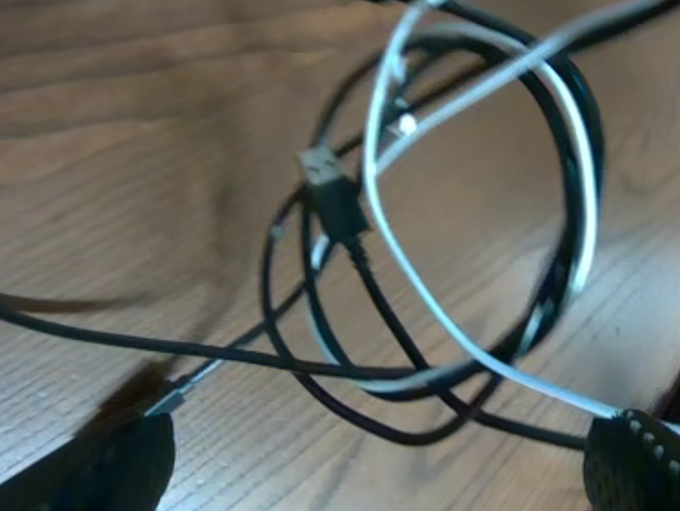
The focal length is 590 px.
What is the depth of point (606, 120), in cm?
49.3
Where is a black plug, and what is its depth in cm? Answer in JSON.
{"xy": [331, 190], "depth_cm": 19.6}
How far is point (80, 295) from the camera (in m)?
0.225
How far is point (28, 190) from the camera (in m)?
0.216
